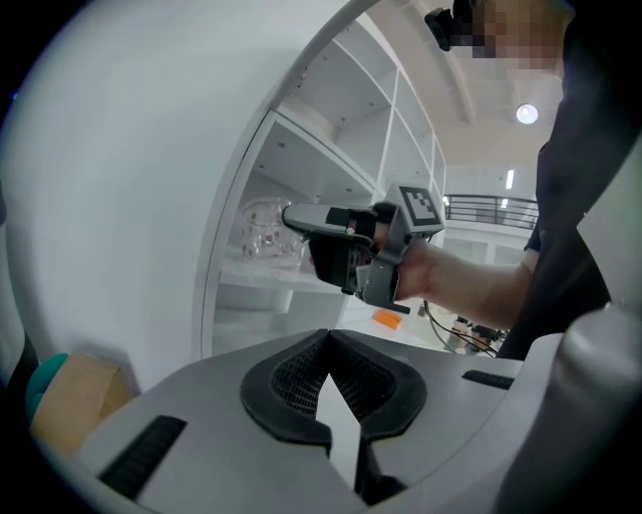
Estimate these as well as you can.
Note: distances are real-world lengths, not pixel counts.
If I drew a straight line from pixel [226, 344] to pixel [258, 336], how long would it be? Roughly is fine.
roughly 0.11 metres

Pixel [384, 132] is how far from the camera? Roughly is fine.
roughly 0.34 metres

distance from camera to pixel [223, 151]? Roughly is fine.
roughly 0.15 metres

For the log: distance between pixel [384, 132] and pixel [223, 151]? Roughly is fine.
roughly 0.41 metres

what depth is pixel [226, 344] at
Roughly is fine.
roughly 0.32 metres

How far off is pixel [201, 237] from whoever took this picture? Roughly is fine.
roughly 0.15 metres

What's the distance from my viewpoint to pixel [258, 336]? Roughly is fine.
roughly 0.41 metres

